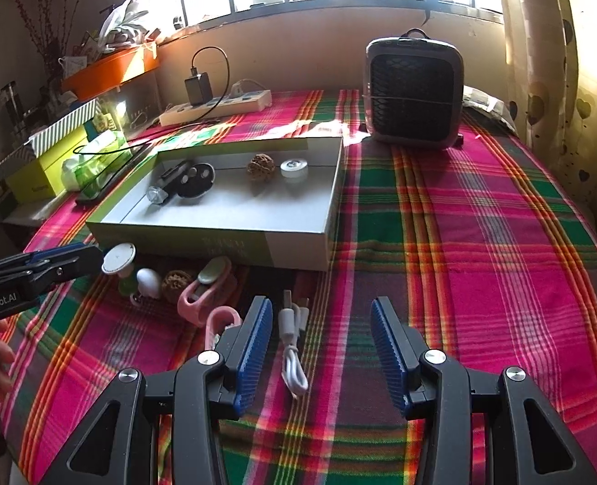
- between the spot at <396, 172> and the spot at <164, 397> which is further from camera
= spot at <396, 172>
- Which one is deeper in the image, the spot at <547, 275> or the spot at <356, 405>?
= spot at <547, 275>
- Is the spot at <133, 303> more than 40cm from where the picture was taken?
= Nope
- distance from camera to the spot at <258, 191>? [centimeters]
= 27.4
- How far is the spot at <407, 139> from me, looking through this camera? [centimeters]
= 29.5
